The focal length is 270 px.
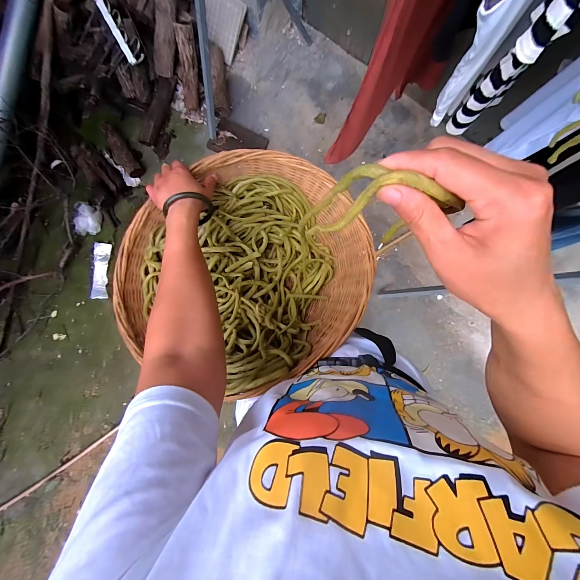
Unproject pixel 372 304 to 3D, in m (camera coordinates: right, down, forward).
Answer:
(0.414, 0.073, 1.380)

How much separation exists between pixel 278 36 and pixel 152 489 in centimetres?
202.2

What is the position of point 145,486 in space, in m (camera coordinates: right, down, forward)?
(-0.094, 0.128, 0.181)

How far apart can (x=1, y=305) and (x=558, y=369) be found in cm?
218.9

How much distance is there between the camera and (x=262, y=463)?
0.588ft

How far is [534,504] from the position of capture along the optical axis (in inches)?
6.17

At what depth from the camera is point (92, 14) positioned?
141.5cm

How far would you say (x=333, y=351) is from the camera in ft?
1.368

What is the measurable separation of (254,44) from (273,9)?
18.8 centimetres

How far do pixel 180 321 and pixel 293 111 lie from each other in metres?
1.582

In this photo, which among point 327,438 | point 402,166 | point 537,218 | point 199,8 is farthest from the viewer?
point 199,8

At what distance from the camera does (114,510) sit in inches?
6.69

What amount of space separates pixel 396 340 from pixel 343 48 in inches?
63.12

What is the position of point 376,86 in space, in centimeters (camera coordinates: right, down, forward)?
(26.5, -62.3, 83.1)

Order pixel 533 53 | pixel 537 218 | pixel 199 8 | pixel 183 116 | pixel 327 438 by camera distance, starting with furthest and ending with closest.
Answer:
pixel 183 116
pixel 199 8
pixel 533 53
pixel 327 438
pixel 537 218

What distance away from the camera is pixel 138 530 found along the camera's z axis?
0.524 ft

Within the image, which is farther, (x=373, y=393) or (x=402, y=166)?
(x=373, y=393)

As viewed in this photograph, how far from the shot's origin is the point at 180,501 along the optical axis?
7.08 inches

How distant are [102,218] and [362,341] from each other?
1.713 meters

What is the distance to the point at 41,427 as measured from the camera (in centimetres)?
155.2

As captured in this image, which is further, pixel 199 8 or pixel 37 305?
pixel 37 305

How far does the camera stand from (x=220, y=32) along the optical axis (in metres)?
1.471

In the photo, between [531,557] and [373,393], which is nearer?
[531,557]
